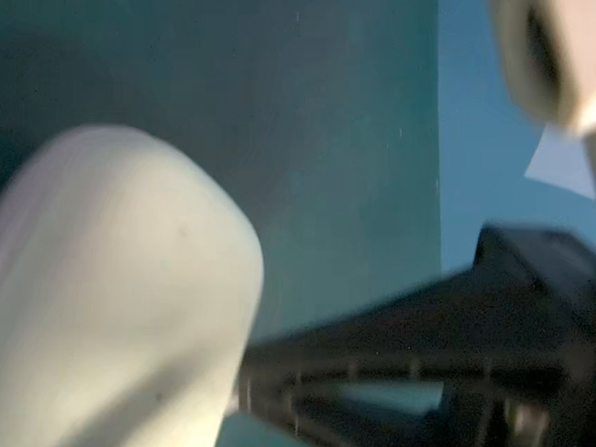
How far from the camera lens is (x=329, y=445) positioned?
0.433ft

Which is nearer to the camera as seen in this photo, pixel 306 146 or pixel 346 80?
pixel 306 146

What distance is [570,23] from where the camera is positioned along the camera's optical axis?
8.3cm

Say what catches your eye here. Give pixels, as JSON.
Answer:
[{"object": "sleeve", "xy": [62, 348]}]

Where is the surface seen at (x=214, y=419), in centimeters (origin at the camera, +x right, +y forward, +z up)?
(-2.5, 13.3, -5.3)

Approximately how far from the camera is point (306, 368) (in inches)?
4.96

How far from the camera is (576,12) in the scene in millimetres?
83

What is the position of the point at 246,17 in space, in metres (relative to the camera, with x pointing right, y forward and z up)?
(-0.021, 0.178, 0.074)

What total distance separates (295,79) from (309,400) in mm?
135

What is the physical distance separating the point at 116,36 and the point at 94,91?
1.7 centimetres

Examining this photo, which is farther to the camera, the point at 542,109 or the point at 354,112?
the point at 354,112

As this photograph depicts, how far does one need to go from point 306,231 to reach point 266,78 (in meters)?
0.08

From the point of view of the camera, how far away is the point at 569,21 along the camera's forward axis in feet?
0.27

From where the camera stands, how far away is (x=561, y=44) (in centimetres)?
8.5

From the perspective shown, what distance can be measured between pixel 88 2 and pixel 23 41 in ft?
0.07

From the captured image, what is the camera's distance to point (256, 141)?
0.621 ft

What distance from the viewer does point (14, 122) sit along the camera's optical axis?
0.320ft

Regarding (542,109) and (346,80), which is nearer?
(542,109)
